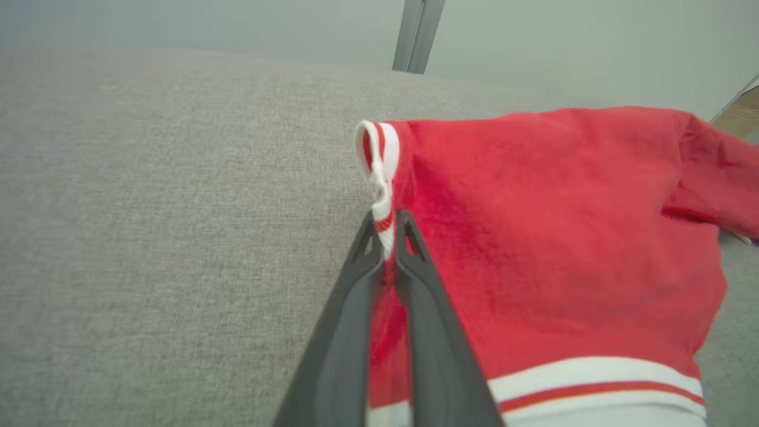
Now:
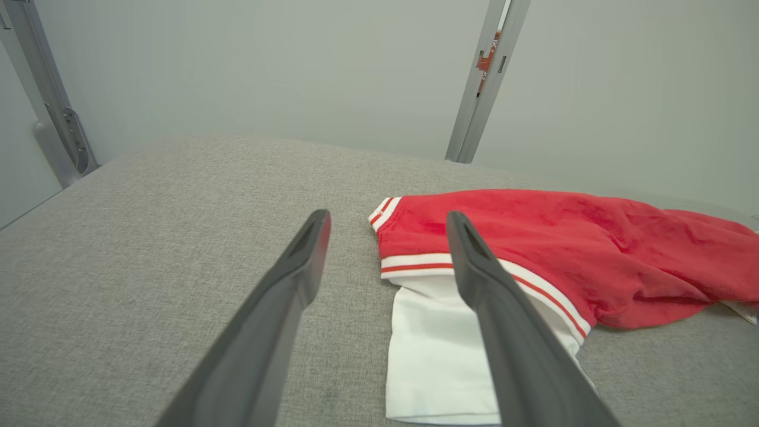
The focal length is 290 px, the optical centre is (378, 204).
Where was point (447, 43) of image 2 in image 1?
out of view
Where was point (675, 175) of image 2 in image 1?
[635, 83]
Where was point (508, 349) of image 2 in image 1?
on the gripper
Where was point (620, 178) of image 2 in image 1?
[581, 88]
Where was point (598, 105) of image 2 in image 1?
out of view
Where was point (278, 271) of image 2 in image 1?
on the gripper
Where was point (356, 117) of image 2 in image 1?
[273, 18]
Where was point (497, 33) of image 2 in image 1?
out of view
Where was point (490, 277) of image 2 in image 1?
on the gripper
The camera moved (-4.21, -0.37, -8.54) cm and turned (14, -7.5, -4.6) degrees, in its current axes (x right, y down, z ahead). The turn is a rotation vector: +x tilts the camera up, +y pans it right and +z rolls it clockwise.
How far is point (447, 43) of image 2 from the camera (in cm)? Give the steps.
In image 1: out of view, so can't triangulate
Estimated depth ≈ 60.5 cm
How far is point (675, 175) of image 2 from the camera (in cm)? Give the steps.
In image 1: (635, 83)
Lens distortion: too large to triangulate
Estimated depth ≈ 75.2 cm
